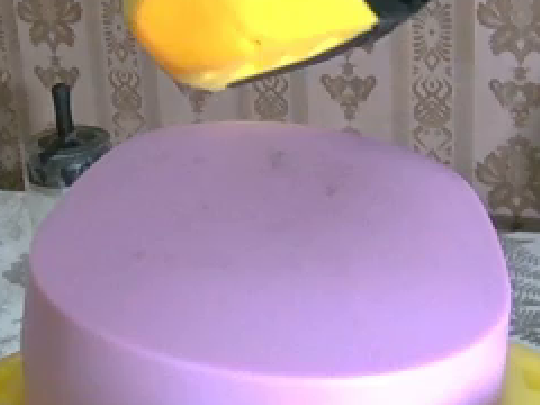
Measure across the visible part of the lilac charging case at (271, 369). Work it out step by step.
Actual size: about 3.4 cm
Opposite edges: (25, 369), (502, 369)
Apparent size = 502 - 25 = 477 px
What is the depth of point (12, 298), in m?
0.631
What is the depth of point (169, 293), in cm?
6.1
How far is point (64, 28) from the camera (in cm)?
82.0
